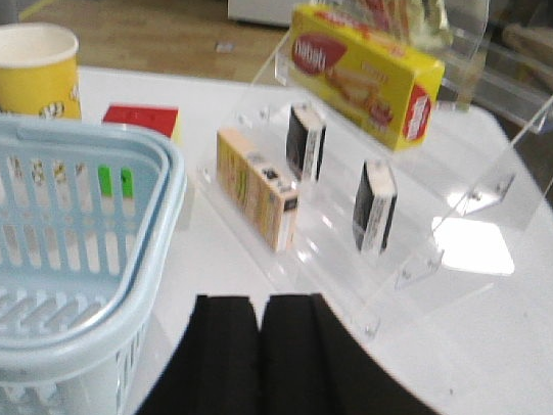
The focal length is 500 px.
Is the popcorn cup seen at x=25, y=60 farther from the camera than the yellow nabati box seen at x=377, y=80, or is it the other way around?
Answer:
The popcorn cup
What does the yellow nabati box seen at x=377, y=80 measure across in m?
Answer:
0.088 meters
